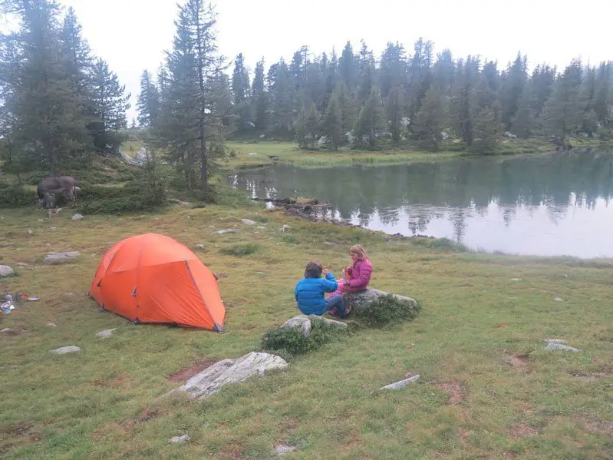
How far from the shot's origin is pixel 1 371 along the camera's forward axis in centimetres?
844

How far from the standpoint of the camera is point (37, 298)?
1238 centimetres

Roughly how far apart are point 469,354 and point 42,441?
6.93 meters

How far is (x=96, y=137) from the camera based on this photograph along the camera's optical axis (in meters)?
42.2

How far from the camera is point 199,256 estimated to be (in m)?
17.9

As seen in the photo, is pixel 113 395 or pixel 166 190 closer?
pixel 113 395

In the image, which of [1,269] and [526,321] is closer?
[526,321]

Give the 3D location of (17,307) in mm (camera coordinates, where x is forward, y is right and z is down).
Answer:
(11711, -7881, 2111)

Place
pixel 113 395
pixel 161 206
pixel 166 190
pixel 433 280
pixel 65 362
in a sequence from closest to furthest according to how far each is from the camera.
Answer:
pixel 113 395, pixel 65 362, pixel 433 280, pixel 161 206, pixel 166 190

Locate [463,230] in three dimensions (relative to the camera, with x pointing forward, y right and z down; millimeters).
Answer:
(26297, 9576, 47)

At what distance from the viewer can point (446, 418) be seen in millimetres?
5559

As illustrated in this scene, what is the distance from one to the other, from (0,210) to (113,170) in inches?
545

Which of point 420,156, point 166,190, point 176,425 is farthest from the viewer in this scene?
point 420,156

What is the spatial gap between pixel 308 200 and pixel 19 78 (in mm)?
21453

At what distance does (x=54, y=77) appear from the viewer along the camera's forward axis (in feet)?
94.9

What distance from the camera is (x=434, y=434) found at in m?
5.23

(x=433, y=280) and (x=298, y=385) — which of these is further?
(x=433, y=280)

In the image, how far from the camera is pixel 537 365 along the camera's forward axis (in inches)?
279

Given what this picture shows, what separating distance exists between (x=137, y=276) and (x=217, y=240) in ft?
30.9

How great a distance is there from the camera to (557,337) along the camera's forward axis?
8.51 metres

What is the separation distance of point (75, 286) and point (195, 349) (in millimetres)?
6722

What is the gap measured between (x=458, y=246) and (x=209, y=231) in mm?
12407

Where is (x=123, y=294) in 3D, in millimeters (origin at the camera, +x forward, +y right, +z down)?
(11461, -4869, 1719)
